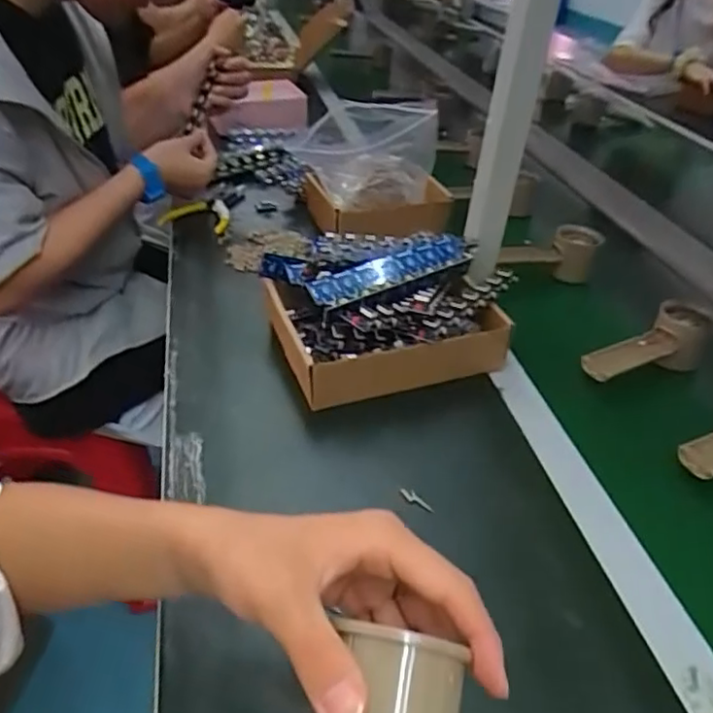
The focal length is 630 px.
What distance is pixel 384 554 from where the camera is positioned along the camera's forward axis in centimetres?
24.9

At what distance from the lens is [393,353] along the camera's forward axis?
0.549m

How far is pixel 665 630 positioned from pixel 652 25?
6.038 feet

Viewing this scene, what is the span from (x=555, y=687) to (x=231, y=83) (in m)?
0.814

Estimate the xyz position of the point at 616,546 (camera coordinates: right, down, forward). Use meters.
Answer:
(0.192, 0.140, 0.462)

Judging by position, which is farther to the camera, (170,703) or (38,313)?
(38,313)

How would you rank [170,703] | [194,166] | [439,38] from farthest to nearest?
[439,38] > [194,166] > [170,703]

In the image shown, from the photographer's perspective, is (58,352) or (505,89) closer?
(505,89)

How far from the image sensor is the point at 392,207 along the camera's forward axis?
807 millimetres

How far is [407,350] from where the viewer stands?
552 millimetres

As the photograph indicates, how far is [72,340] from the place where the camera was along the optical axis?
844 millimetres

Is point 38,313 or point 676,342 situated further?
point 38,313

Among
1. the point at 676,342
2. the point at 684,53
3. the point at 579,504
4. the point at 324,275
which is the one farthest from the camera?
the point at 684,53

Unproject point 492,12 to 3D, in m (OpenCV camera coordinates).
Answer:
(0.461, -1.163, 2.112)

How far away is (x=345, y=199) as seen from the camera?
2.704 feet

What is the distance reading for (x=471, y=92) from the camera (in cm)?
145.0

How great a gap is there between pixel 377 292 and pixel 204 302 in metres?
0.248

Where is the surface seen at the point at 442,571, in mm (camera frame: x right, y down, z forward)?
(34, 84, 244)

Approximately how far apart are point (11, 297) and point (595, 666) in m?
0.653

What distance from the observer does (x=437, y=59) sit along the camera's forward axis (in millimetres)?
1888

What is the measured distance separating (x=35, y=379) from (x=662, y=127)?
1.439m

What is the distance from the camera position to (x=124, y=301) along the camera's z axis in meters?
0.898

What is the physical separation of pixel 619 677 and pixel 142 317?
0.719 metres
